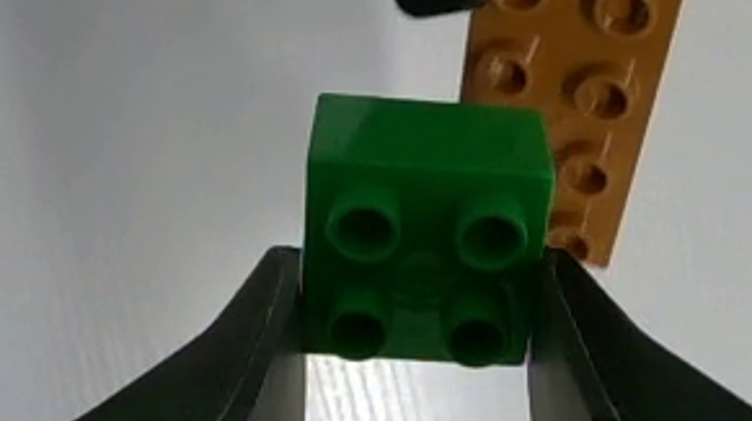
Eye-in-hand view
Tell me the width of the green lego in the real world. 3.0 centimetres
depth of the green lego 12.7 centimetres
